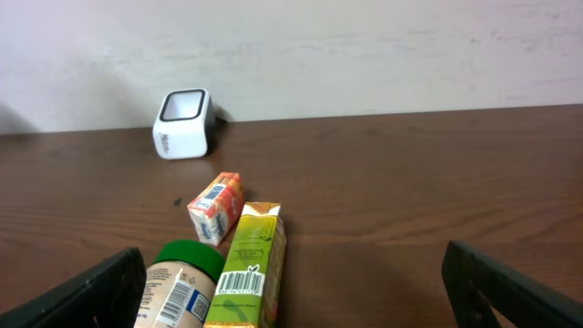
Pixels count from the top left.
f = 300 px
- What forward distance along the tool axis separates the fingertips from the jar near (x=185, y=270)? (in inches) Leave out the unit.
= 3.8
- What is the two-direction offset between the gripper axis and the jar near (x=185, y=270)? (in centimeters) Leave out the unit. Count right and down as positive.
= [-7.9, 9.6]
